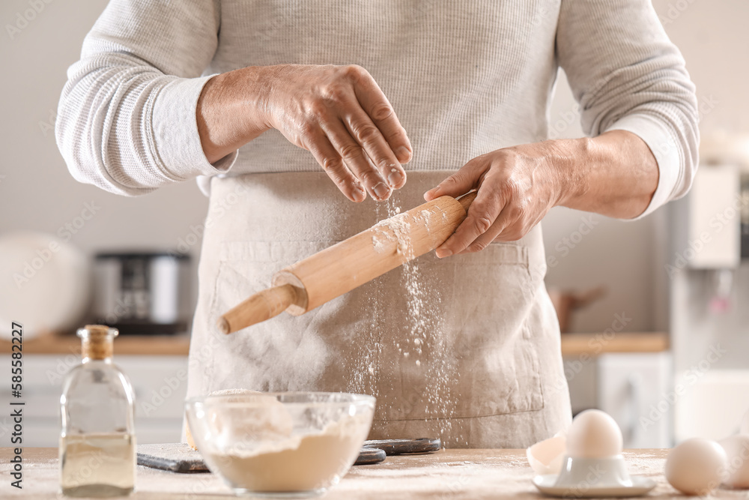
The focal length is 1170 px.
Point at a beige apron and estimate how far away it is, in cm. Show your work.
Position in the image: (386, 324)
Endpoints: (203, 252), (565, 387)
Span in pixels = √((565 - 203)² + (387 - 252)²) = 386 px
Physical span ≈ 45.6 cm
Depth = focal length × physical span / span in pixels = 1170 × 45.6 / 386 = 138.2 cm
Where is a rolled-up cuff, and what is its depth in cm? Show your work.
Position in the image: (183, 131)
Endpoints: (171, 82), (194, 177)
Span in pixels = √((194 - 171)² + (177 - 82)²) = 98 px
Physical span ≈ 10.7 cm
Depth = focal length × physical span / span in pixels = 1170 × 10.7 / 98 = 127.7 cm
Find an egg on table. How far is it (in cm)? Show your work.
Position in the image: (594, 435)
Endpoints: (567, 435), (621, 435)
Span in pixels = 621 - 567 = 54 px
Physical span ≈ 4.6 cm
Depth = focal length × physical span / span in pixels = 1170 × 4.6 / 54 = 99.7 cm
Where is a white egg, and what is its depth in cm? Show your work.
Position in the image: (696, 466)
Endpoints: (666, 478), (725, 454)
Span in pixels = √((725 - 666)² + (478 - 454)²) = 64 px
Physical span ≈ 5.4 cm
Depth = focal length × physical span / span in pixels = 1170 × 5.4 / 64 = 98.7 cm
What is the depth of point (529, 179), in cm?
126.0
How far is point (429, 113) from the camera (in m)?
1.422
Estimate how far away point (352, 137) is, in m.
1.156
